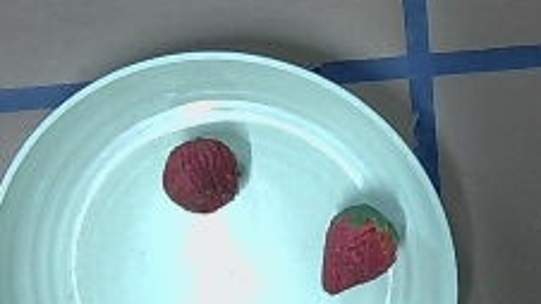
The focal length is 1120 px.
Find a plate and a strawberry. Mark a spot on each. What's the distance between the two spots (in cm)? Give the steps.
Plate: pixel (125, 298), depth ≈ 48.2 cm
Strawberry: pixel (360, 238), depth ≈ 45.3 cm
Gap across the image ≈ 10.7 cm
Depth gap = 48.2 - 45.3 = 2.9 cm
Straight-line distance = √(gap across the image² + depth gap²) = √(10.7² + 2.9²) = 11.1 cm
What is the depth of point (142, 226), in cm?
47.7
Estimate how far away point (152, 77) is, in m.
0.454
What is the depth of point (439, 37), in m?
0.470
